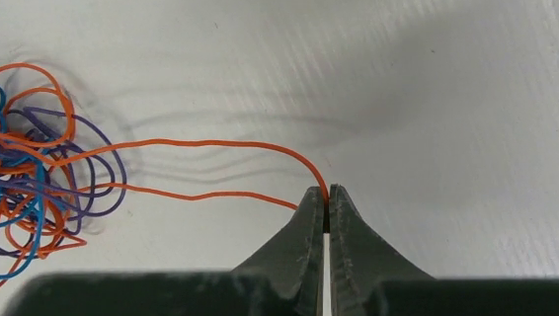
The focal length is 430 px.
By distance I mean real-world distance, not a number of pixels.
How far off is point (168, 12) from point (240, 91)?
44mm

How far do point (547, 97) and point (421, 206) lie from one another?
6.0 cm

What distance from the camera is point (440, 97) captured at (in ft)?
0.471

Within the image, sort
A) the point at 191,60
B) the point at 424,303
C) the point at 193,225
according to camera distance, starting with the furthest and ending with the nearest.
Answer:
the point at 193,225 > the point at 191,60 > the point at 424,303

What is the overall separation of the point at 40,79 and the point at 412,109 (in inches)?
7.17

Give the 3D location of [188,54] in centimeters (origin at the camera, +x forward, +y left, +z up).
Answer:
(18.2, 3.8, 4.4)

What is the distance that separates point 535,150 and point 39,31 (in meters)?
0.221

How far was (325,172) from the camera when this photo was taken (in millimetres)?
174

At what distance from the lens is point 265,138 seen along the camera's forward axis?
0.181 meters

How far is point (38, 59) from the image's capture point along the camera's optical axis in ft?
0.718

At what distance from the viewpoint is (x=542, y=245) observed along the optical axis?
14.7 centimetres

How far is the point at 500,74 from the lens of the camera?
0.133 m

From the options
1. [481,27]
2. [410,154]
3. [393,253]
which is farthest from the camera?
[410,154]

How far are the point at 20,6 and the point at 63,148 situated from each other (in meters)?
0.070

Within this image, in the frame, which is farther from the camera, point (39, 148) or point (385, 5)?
point (39, 148)

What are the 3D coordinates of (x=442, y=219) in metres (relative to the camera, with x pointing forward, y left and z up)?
(0.160, -0.063, -0.024)

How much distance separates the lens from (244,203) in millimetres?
198

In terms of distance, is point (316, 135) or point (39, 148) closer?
point (316, 135)

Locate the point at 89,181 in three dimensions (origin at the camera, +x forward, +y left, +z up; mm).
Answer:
(235, 99, -12)

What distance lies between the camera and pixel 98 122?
0.218 meters

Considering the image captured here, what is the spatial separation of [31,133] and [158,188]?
0.077 metres

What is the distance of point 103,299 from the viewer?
0.111ft
